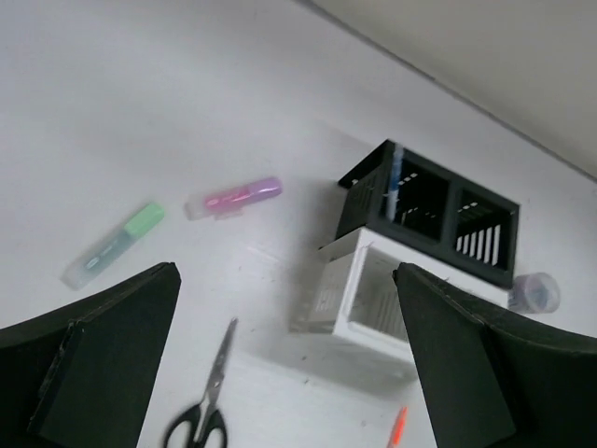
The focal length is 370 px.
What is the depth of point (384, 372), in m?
0.46
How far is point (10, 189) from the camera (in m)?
0.38
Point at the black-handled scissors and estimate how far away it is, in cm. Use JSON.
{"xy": [203, 417], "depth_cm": 38.1}
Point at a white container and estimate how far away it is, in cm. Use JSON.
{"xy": [535, 291], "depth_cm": 51.9}
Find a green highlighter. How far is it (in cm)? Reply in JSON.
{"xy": [115, 245], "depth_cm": 38.5}
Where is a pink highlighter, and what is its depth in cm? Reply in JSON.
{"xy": [225, 203], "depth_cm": 43.7}
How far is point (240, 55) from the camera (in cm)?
50.9
